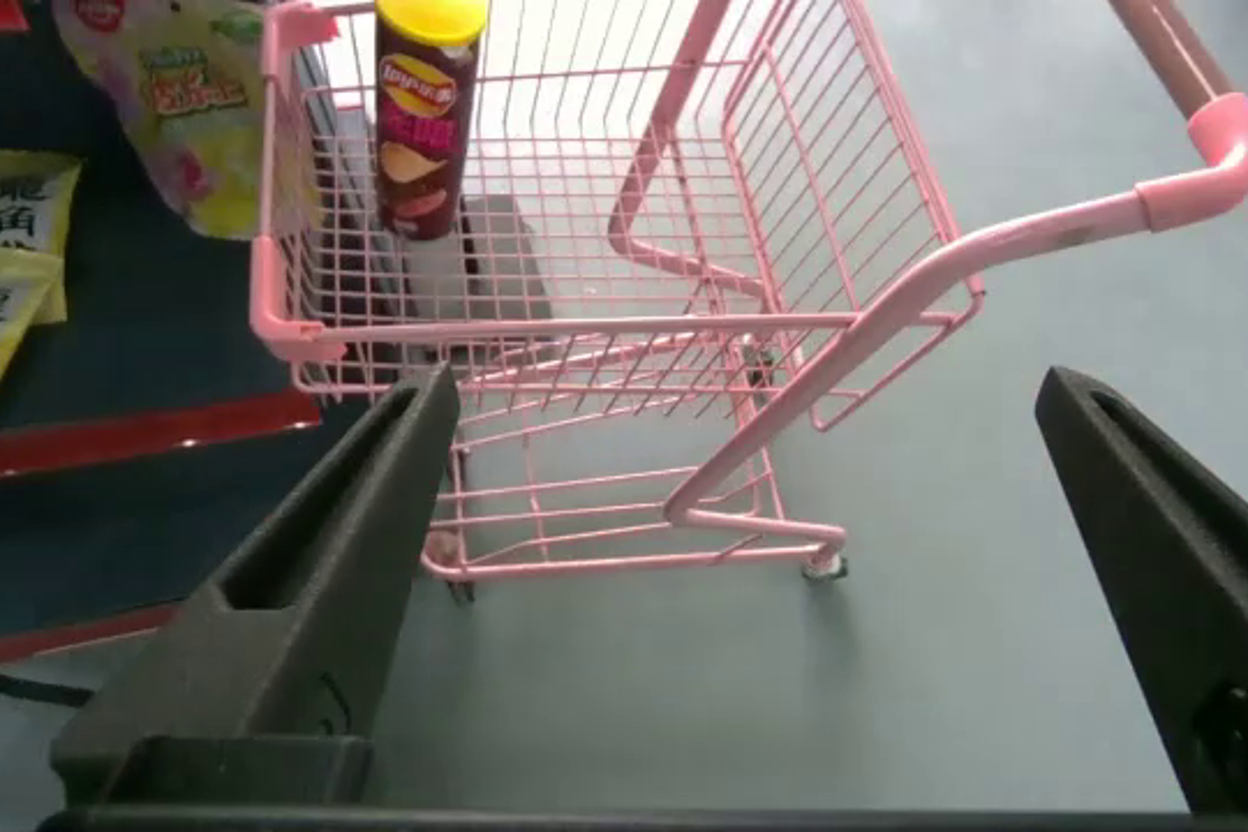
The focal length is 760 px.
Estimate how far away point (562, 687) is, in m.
1.09
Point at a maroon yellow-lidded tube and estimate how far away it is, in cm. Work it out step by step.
Pixel: (428, 128)
Edges: (378, 119), (470, 120)
Size in pixels = sqrt((470 - 378)^2 + (120 - 119)^2) = 92 px
Physical size ≈ 6.3 cm
Depth = focal length * physical size / size in pixels = 760 * 6.3 / 92 = 52.0 cm
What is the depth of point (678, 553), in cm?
109.7
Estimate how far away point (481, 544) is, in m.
1.13
